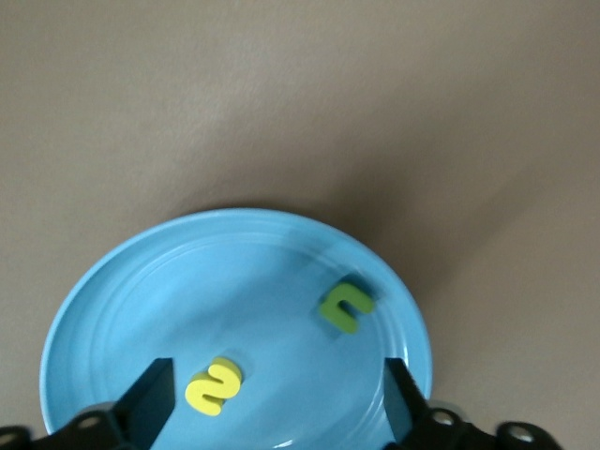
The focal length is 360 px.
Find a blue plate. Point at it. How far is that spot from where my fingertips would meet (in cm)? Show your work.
Where the fingertips would meet: pixel (280, 366), depth ≈ 16.4 cm
Blue plate: pixel (230, 283), depth ≈ 19.0 cm
Forward = object depth − fingertip depth = 19.0 − 16.4 = 2.6 cm
Right of the fingertips ≈ -2.8 cm
Down from the fingertips ≈ -3.4 cm
Distance = √(forward² + right² + down²) = √(2.6² + (-2.8)² + (-3.4)²) = 5.1 cm
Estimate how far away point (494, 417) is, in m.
0.236
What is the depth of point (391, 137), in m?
0.188
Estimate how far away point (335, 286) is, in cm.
19.0
